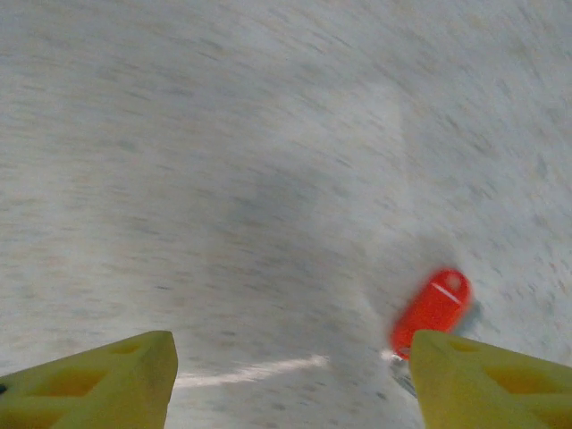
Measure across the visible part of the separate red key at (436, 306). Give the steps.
Real span ~ 4.9 cm
Edge pixels: (396, 354), (463, 275)
Span in pixels = sqrt((463 - 396)**2 + (354 - 275)**2) = 104 px
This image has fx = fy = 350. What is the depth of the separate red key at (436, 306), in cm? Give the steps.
Depth = focal length * real span / span in pixels = 350 * 4.9 / 104 = 16.5 cm
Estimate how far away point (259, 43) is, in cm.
15.5
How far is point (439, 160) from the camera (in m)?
0.160
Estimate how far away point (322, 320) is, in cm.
16.7
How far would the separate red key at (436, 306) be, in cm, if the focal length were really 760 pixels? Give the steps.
Depth = focal length * real span / span in pixels = 760 * 4.9 / 104 = 35.8 cm
